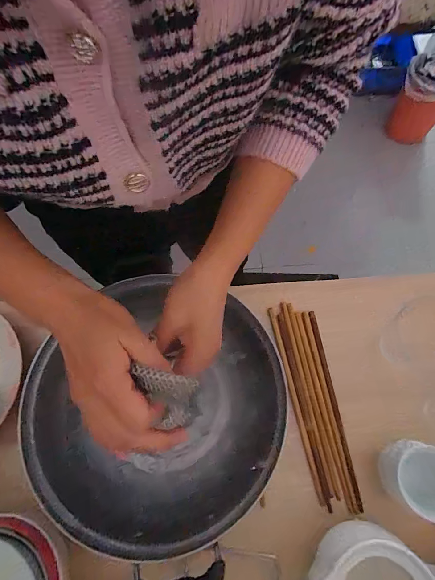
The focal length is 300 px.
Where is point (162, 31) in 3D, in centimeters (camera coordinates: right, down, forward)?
(-2.6, -12.4, 14.6)

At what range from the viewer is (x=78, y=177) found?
0.19 meters

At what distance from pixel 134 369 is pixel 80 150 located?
5.71 inches

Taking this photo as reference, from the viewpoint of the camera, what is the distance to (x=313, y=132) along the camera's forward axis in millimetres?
249

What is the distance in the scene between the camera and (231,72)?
17.8 cm

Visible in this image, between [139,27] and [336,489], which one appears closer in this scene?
[139,27]

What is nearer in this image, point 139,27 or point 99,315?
point 139,27

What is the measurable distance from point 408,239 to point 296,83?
164.2 cm

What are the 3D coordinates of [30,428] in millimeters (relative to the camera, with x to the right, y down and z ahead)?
(-191, 142, 311)

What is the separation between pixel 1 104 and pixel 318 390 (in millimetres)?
399

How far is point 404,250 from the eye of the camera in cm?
161.2

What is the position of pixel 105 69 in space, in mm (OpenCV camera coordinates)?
(-62, -121, 168)

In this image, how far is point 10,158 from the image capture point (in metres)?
0.17

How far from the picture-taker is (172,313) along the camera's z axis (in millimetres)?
256

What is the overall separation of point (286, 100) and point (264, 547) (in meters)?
0.45

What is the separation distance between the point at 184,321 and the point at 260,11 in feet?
0.66

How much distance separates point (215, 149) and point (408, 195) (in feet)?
5.54

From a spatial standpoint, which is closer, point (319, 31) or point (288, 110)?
point (319, 31)

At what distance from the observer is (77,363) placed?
0.21m

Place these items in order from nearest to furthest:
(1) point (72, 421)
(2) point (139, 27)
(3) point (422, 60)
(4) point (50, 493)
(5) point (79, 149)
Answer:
(2) point (139, 27), (5) point (79, 149), (4) point (50, 493), (1) point (72, 421), (3) point (422, 60)

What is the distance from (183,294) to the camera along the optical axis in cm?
25.6

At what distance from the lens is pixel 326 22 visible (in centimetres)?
19.3

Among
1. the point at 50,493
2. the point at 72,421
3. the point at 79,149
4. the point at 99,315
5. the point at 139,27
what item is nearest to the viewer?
the point at 139,27
